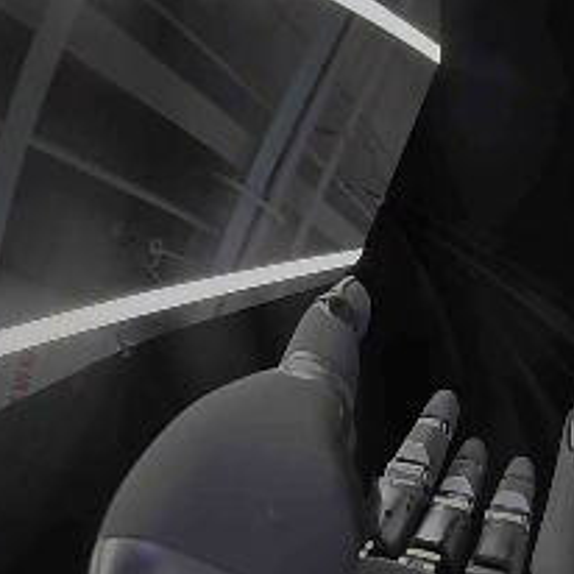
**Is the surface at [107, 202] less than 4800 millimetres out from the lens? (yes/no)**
yes

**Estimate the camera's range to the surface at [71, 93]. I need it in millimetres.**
approximately 1779 millimetres

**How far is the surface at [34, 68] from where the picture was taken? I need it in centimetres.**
approximately 149.8 centimetres

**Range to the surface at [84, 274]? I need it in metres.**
approximately 2.239 metres

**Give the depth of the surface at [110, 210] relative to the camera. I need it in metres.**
approximately 2.209 metres

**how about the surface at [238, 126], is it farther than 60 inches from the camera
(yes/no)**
yes

